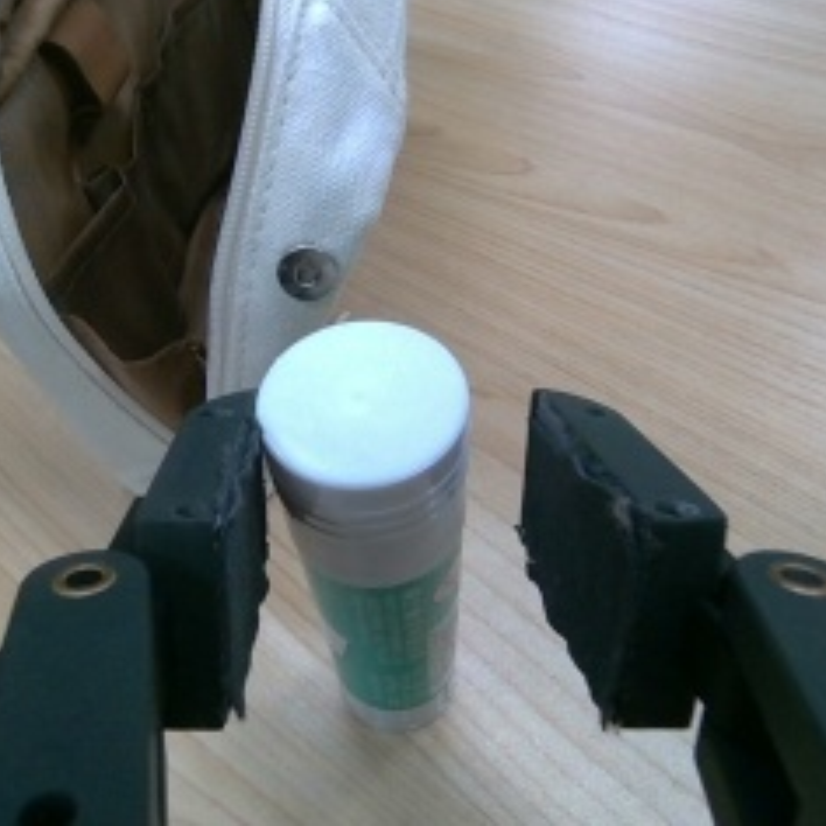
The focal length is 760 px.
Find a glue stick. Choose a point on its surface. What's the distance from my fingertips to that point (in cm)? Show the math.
Where the fingertips would meet: at (394, 449), depth: about 11.2 cm
Glue stick: at (372, 512), depth: about 8.6 cm
Forward = object depth - fingertip depth = 8.6 - 11.2 = -2.6 cm
Right of the fingertips: about -0.4 cm
Down from the fingertips: about 0.6 cm
Straight-line distance = sqrt(forward^2 + right^2 + down^2) = sqrt((-2.6)^2 + (-0.4)^2 + 0.6^2) = 2.7 cm
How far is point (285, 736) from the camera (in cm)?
16.0
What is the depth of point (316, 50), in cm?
12.6
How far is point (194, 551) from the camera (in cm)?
7.2
